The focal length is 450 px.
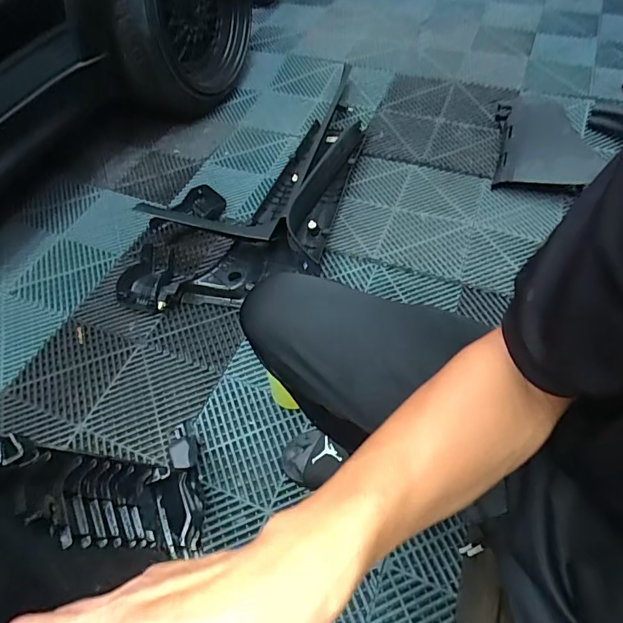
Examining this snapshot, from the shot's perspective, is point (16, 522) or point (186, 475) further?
point (186, 475)

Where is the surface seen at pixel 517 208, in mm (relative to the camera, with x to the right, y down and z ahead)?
(527, -263, 1154)

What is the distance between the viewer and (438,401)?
291 mm

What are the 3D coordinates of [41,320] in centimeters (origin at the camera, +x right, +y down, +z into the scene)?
(-59.2, 1.9, 99.0)

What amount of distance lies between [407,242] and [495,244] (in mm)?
209

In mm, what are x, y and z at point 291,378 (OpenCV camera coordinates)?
(-22, 75, 503)

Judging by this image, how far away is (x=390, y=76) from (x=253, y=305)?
139.1 cm

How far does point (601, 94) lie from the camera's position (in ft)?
4.447

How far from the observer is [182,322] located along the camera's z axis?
3.238 feet

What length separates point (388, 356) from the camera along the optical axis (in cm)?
48.9

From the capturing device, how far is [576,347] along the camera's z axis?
25.3 cm

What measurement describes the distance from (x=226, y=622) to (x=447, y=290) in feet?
2.987

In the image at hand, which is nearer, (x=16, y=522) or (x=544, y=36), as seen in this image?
(x=16, y=522)

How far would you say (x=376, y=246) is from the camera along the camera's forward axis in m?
1.087

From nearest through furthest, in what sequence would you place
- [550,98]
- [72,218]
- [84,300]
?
[84,300] → [72,218] → [550,98]

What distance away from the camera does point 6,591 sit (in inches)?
10.89

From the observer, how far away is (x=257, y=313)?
1.606 feet

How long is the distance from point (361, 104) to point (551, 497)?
1357 millimetres

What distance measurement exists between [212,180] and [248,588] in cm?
115.4

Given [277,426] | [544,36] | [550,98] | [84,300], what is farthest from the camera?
[544,36]

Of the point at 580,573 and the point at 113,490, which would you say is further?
the point at 113,490

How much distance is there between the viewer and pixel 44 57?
1089 mm

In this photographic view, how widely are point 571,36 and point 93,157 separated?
1.681 m
